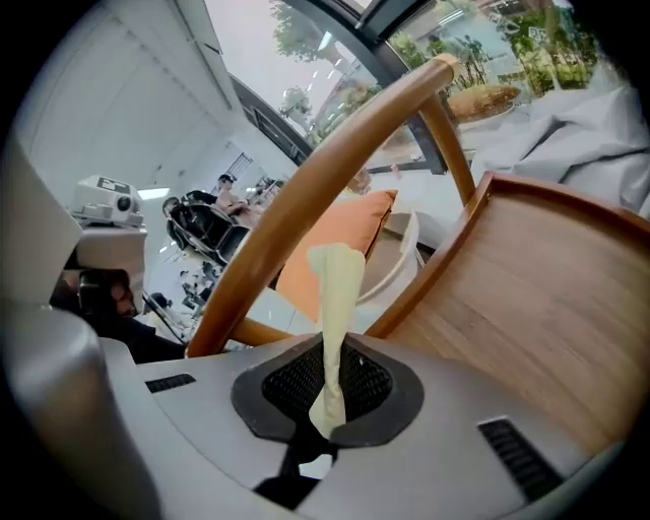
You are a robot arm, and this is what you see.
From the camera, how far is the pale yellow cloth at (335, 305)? 91 mm from the camera.
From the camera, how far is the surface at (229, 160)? 2564 mm from the camera.
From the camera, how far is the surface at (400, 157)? 811 mm from the camera.
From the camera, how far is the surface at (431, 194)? 567 mm from the camera.
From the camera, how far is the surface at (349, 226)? 497 mm from the camera.
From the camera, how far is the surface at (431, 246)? 625 mm from the camera.
